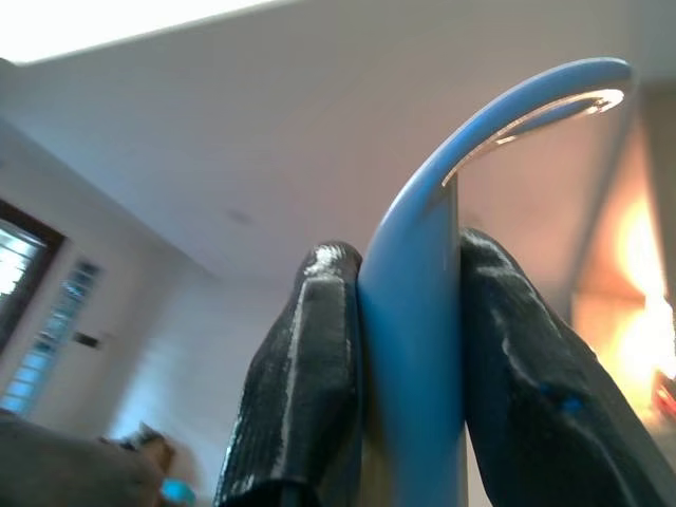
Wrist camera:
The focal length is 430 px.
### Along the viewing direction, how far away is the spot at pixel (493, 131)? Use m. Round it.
0.07 metres

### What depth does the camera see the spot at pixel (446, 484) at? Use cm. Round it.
7 centimetres

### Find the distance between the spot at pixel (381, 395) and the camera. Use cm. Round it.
7 centimetres

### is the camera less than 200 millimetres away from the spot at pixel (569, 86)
yep

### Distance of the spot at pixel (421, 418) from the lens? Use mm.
72 millimetres

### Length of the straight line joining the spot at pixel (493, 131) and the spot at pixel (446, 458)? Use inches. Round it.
2 inches

